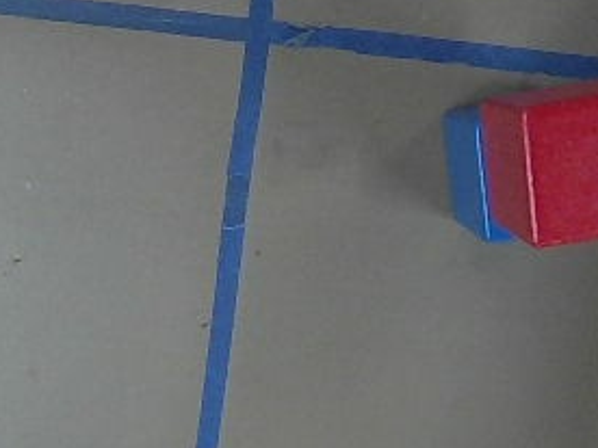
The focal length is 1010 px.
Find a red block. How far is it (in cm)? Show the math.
Pixel: (575, 150)
Opposite edges: (570, 86), (586, 238)
Span in pixels = √((586 − 570)² + (238 − 86)²) = 153 px
Real span ≈ 5.3 cm
Depth = focal length × real span / span in pixels = 1010 × 5.3 / 153 = 35.0 cm
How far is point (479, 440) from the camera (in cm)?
46.8
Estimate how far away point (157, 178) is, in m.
0.437
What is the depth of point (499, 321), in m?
0.454
